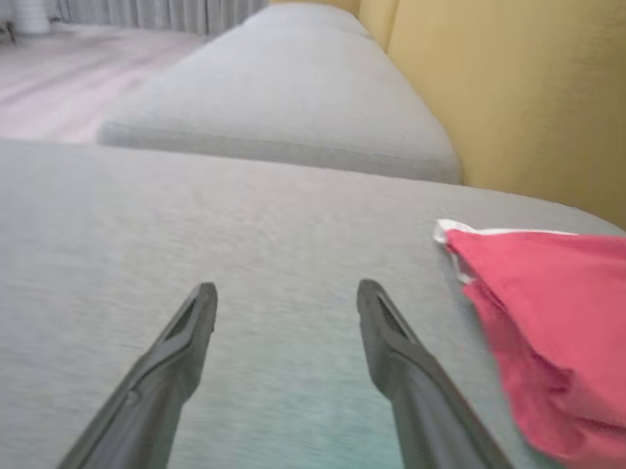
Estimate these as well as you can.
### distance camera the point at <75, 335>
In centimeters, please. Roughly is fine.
14 centimeters

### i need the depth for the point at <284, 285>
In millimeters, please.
192 millimeters

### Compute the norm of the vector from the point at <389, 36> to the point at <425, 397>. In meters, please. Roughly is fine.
1.55 meters

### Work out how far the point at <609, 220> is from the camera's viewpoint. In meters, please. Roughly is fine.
0.48 meters

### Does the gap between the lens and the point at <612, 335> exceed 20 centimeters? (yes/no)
No

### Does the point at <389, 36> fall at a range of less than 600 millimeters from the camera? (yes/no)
No

